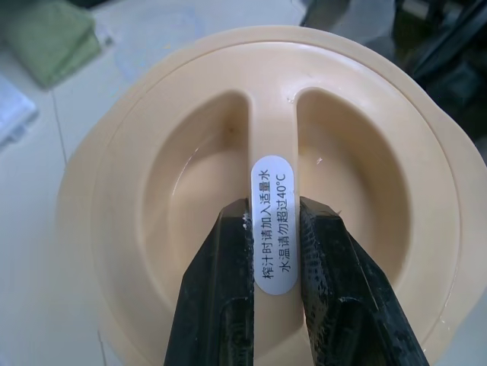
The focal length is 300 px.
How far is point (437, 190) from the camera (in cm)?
10.2
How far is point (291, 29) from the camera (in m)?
0.116
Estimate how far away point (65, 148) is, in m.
0.394
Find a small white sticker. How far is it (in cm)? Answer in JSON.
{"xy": [272, 175], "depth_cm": 9.4}
